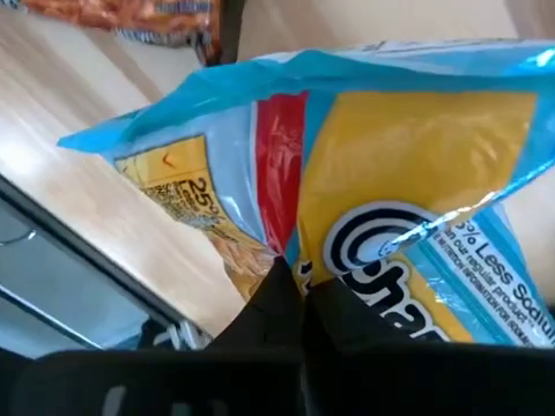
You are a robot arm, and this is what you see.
the blue Maruchan packet at (436, 173) camera depth (mm)	83
farther from camera (the surface at (84, 237) vs the surface at (303, 310))	surface at (84, 237)
nearest to cam (the surface at (244, 320)|the surface at (34, 136))	surface at (244, 320)
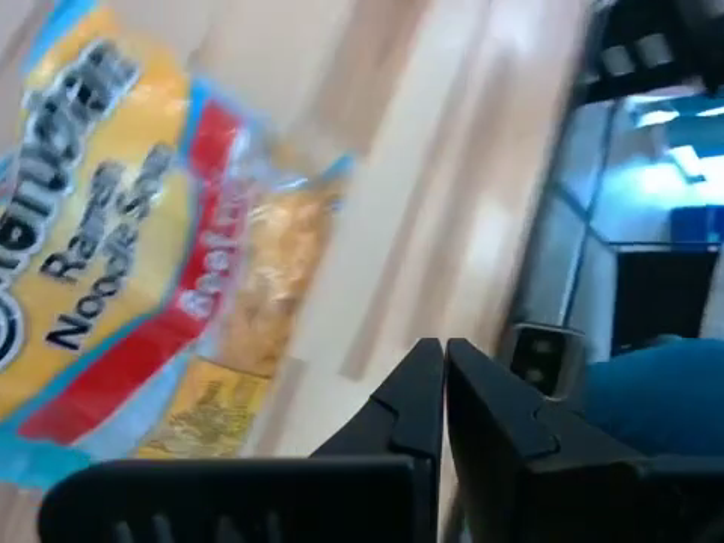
the surface at (445, 261) camera depth (mm)	276
farther from camera (the packet at (76, 287) vs the surface at (311, 359))	surface at (311, 359)
nearest to cam (the surface at (365, 447)|the surface at (278, 208))	surface at (365, 447)
